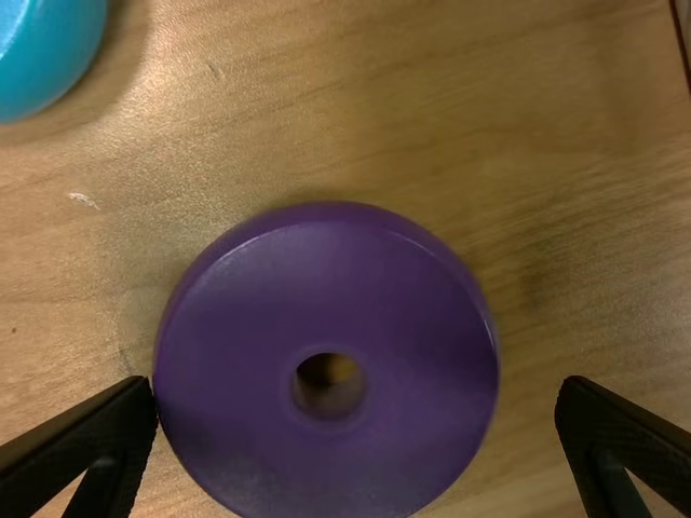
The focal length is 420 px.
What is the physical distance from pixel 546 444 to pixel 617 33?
106mm

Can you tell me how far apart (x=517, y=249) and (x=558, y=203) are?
15 mm

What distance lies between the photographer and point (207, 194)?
0.10 m

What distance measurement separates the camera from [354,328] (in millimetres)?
87

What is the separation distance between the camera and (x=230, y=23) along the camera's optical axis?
0.304 feet

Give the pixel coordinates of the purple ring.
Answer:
[248, 442]

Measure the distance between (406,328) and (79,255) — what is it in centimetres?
7.9

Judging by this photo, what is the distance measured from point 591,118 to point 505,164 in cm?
2.3

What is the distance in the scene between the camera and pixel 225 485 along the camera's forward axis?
0.09m

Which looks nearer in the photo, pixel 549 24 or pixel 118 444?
pixel 118 444

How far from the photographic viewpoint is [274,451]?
91 millimetres

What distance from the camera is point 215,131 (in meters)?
0.10

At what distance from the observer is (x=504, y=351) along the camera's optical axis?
0.11m

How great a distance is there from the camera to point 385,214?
0.293 ft

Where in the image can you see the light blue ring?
(43, 50)

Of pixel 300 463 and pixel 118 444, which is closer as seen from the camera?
pixel 118 444

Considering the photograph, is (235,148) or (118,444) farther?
(235,148)

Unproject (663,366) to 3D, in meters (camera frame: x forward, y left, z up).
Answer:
(0.114, -0.086, -0.030)

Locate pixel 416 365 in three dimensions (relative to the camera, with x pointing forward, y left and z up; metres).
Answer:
(0.089, -0.014, -0.023)
